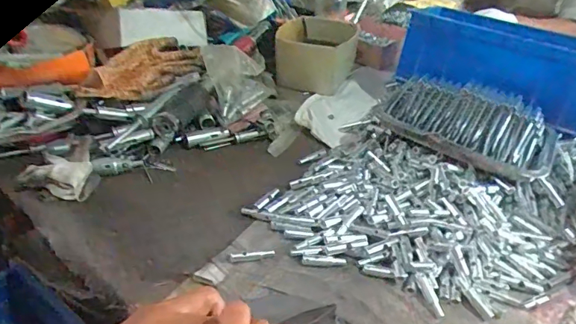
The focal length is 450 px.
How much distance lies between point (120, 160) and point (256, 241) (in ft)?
0.752

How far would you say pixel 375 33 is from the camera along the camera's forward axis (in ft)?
3.517

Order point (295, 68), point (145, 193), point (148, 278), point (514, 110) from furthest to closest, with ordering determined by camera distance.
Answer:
point (295, 68)
point (514, 110)
point (145, 193)
point (148, 278)

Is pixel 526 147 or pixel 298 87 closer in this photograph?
pixel 526 147

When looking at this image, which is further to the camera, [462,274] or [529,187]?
[529,187]

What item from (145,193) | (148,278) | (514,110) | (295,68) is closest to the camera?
(148,278)

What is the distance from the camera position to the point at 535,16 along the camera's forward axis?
125.6 centimetres

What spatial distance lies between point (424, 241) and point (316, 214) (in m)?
0.134

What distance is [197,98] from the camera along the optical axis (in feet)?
2.245

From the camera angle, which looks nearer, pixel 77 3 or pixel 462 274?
pixel 462 274

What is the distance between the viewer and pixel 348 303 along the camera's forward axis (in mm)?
476

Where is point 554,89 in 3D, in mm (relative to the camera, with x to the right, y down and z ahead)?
(418, -113, 702)

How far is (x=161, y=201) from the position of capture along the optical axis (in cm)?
59.0

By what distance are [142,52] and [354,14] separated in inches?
21.90

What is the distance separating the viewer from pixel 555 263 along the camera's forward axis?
53.4cm

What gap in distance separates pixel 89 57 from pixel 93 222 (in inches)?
10.29

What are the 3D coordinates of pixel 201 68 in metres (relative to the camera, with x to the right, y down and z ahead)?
(-0.139, -0.150, 0.715)

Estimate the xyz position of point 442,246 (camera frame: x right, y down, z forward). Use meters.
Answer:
(0.180, 0.099, 0.523)

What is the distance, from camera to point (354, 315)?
1.523 ft

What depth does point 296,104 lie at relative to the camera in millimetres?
803

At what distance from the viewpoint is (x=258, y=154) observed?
68.5cm

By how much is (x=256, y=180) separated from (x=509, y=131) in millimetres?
372

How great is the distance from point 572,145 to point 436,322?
1.454ft
